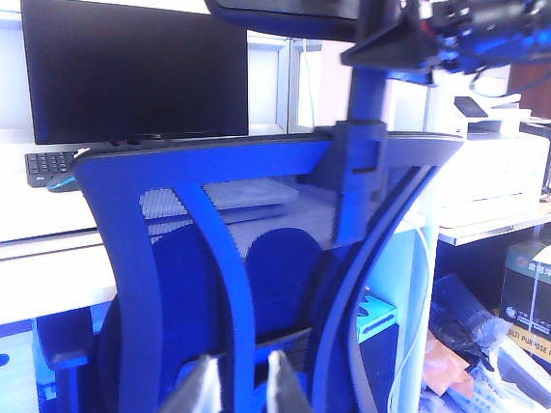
(1) If the end effector travels 66 cm straight along where it's pointed, does it stop short of the post at (367,90)? Answer yes or no.
Solution: no
(2) Relative to the hand, does the post at (367,90) fall on the left or right?
Solution: right
